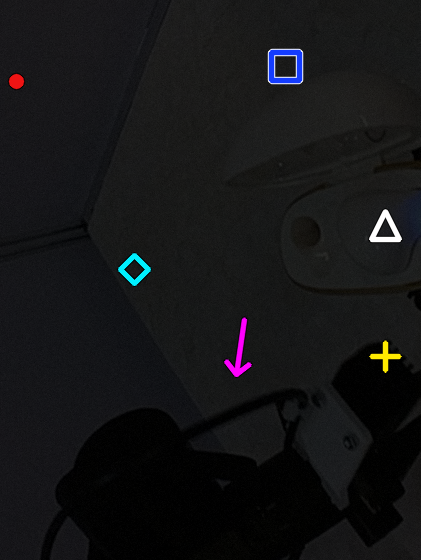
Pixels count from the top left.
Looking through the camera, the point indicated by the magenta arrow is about 643 mm away.
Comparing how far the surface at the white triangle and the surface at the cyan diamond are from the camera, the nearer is the surface at the white triangle.
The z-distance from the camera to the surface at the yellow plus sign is 209 mm.
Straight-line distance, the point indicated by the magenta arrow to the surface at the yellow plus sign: 445 mm.
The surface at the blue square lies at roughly 453 mm from the camera.
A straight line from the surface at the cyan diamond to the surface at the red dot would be 335 mm long.
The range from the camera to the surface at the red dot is 554 mm.
